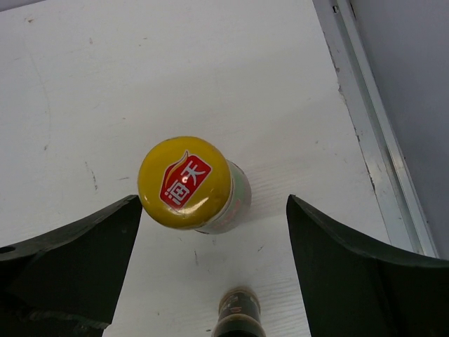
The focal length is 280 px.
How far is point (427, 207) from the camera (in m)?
0.28
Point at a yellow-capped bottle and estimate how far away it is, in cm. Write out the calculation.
Location: (192, 189)
Opposite edges: (167, 226), (218, 151)
Size in the image = sqrt((218 - 167)^2 + (226 - 151)^2) = 91 px
Real size ≈ 3.1 cm
Depth = focal length * real size / size in the image = 280 * 3.1 / 91 = 9.5 cm
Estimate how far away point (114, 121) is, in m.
0.30
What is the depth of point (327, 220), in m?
0.11
